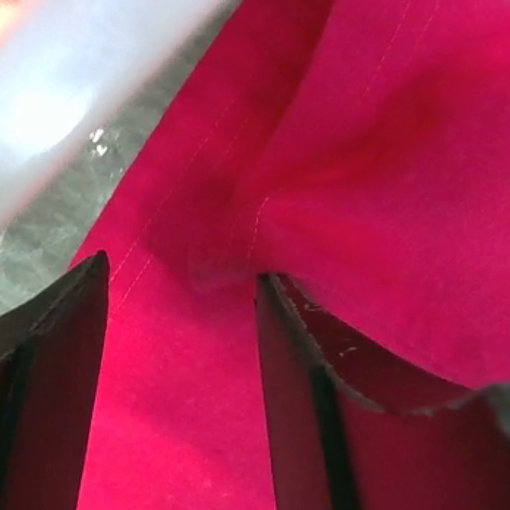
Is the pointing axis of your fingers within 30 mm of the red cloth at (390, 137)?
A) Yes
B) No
B) No
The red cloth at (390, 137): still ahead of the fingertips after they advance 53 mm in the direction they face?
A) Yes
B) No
B) No
